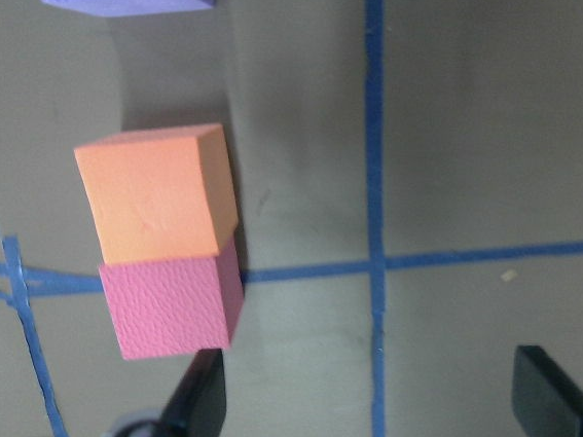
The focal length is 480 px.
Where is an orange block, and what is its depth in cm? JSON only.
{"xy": [157, 184], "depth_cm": 20.8}
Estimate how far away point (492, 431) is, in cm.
32.1
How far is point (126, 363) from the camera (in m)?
0.290
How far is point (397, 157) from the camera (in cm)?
25.7
